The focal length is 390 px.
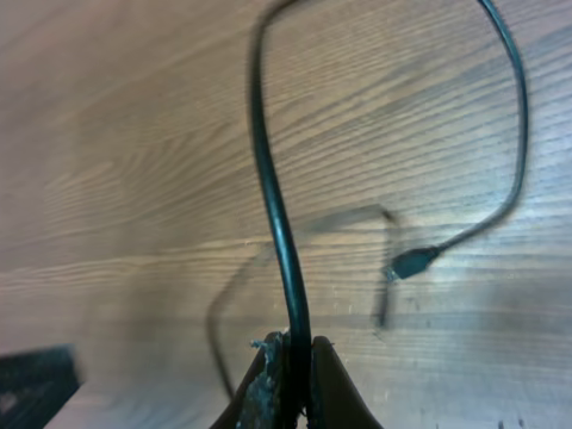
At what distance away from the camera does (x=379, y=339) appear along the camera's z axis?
0.295 meters

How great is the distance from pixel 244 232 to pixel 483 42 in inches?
9.94

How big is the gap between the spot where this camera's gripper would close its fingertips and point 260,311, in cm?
26.8

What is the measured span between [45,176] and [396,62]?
0.512 meters

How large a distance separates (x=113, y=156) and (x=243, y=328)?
278 millimetres

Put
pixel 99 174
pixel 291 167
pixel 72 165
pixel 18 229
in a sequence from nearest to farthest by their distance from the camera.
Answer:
pixel 291 167 < pixel 99 174 < pixel 72 165 < pixel 18 229

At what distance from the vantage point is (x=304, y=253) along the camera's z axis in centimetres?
33.6

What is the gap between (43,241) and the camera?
56.1 centimetres

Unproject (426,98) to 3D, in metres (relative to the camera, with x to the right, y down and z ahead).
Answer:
(0.108, -0.089, 0.290)

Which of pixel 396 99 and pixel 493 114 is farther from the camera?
pixel 396 99

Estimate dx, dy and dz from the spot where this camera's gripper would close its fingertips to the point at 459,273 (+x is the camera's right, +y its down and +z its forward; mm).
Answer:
(118, 8, 173)

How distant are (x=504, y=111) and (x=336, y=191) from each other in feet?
0.452

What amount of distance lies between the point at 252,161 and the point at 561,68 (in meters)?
0.256

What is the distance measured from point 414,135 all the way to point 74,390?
272mm

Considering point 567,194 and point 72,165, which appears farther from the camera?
point 72,165

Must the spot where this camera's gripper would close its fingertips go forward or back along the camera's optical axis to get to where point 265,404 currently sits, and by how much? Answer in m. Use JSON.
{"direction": "back", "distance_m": 0.034}

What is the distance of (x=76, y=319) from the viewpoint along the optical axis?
50.4 cm

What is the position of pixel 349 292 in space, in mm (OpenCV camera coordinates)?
(52, 63, 311)

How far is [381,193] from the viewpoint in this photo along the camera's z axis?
11.93 inches

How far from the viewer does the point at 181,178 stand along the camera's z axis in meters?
0.423

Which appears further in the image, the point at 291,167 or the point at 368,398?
the point at 291,167

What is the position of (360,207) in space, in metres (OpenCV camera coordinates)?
(0.061, -0.005, 0.311)

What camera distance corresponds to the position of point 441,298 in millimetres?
273

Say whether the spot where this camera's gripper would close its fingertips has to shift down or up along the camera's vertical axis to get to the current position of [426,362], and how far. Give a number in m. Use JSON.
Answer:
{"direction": "down", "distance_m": 0.074}

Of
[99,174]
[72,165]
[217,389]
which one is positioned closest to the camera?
[217,389]

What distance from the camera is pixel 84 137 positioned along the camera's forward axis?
527 mm

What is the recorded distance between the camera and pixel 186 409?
1.296ft
